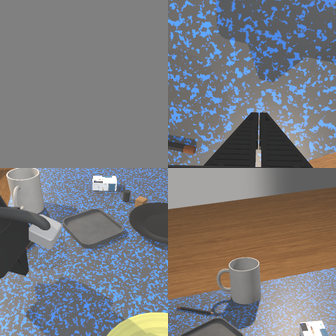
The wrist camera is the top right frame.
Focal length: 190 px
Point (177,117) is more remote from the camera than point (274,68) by 1.4 inches.
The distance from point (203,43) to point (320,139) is 5.0 inches.
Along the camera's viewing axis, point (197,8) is 5.7 inches out.
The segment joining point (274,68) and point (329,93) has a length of 1.9 inches.
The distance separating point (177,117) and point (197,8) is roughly 4.1 inches.
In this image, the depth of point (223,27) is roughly 5.7 inches.
